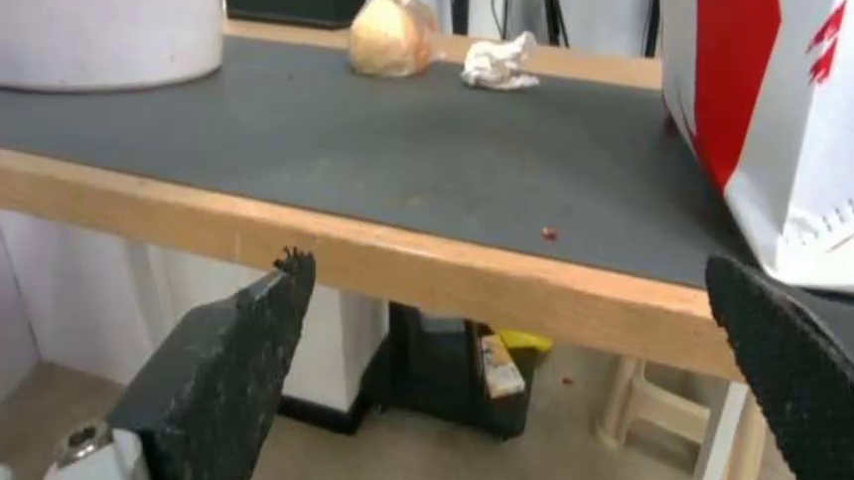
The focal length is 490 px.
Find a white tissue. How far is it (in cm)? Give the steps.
Position in the image: (492, 64)
Opposite edges: (464, 65), (525, 60)
Size in the image = sqrt((525 - 464)^2 + (65 - 60)^2) = 61 px
Physical size ≈ 6.2 cm
Distance = focal length * physical size / size in the image = 490 * 6.2 / 61 = 49.8 cm
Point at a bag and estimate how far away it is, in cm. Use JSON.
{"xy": [809, 19], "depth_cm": 19.3}
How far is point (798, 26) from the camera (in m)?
0.198
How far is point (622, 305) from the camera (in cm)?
20.6
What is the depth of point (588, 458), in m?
1.224
